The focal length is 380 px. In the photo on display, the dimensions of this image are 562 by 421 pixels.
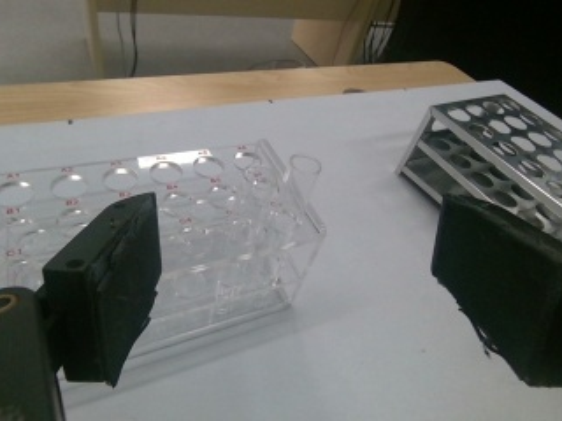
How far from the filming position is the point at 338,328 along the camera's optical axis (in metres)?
0.241

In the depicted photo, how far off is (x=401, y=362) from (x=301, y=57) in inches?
82.54

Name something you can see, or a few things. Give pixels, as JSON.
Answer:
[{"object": "clear acrylic rack", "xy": [190, 242]}]

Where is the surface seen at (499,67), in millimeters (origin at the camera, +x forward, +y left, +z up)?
(1166, -646, 425)

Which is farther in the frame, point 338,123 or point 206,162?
point 338,123

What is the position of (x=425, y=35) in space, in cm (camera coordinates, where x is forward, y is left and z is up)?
(136.6, -50.6, 61.4)

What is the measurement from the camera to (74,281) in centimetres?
6.1

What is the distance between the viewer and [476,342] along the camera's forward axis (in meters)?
0.257

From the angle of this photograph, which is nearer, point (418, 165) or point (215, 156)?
point (215, 156)

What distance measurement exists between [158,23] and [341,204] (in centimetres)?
214.1

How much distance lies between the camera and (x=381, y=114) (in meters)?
0.443

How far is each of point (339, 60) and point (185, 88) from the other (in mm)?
1544

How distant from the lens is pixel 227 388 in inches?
7.89

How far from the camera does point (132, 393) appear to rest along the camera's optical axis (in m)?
0.188

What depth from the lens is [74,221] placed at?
16.7cm

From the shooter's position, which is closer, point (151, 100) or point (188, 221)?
point (188, 221)

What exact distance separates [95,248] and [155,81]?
0.409 m

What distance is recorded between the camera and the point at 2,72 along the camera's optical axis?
148.7 cm
